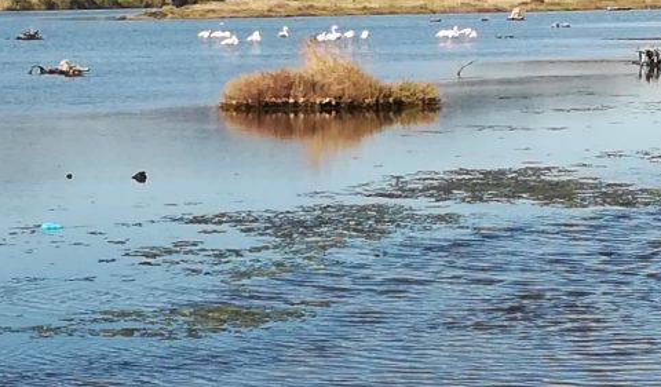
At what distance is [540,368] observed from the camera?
1486cm

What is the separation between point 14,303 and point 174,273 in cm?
243

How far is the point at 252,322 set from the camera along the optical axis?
1718cm

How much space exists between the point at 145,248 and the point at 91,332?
5.30m

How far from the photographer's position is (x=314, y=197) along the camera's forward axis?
27432 mm

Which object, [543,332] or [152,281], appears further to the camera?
[152,281]

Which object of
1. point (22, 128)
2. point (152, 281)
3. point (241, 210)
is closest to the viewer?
point (152, 281)

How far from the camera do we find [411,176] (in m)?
29.8

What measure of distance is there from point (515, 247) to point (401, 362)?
668cm

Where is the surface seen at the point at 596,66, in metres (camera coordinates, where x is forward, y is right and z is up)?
(66.06, 10.20, 4.85)

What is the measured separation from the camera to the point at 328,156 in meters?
33.9

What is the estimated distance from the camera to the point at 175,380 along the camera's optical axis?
577 inches

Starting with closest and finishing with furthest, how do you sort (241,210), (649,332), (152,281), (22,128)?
(649,332) → (152,281) → (241,210) → (22,128)

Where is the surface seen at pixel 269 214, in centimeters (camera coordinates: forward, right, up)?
(2539, -91, -31)

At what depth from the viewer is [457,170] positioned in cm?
3067

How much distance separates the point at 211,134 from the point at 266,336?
898 inches

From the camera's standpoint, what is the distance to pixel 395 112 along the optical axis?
4403 cm

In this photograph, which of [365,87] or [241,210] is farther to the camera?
[365,87]

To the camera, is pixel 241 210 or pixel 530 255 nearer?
pixel 530 255

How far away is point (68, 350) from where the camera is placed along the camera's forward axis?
16.0m

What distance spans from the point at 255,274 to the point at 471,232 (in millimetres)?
4106

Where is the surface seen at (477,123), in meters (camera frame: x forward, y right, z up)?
(40.88, 3.48, 1.67)

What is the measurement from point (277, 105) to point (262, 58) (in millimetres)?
34188
